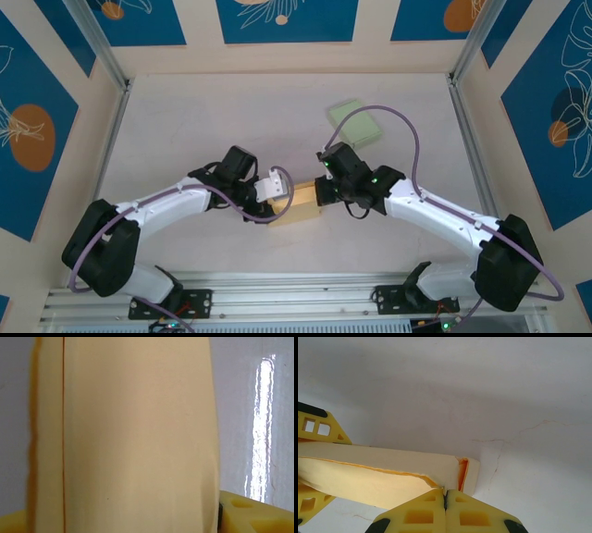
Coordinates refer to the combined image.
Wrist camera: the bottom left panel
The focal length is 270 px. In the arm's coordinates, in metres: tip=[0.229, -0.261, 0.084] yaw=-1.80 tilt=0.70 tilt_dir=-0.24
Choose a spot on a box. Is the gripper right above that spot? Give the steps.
Box: pixel (131, 399)
Spot straight below the gripper: (148, 504)
Gap right in the picture ≈ -0.005 m
Gap up in the picture ≈ 0.030 m
Picture right, in the arm's axes = (cos(yaw), sin(yaw)) = (cos(-1.80), sin(-1.80)) = (-0.227, -0.974)
Picture up, in the arm's axes = (-sin(yaw), cos(yaw)) = (0.974, -0.227)
Move = gap right × picture right + gap up × picture up = -0.005 × (-0.227, -0.974) + 0.030 × (0.974, -0.227) = (0.030, -0.002) m
Goal = tip + move = (0.229, -0.261) + (0.030, -0.002) = (0.259, -0.263) m
Length of the move = √(0.030² + (-0.002)²) = 0.030 m
Lined up (within 0.02 m)? 0.030 ≥ 0.02, so no
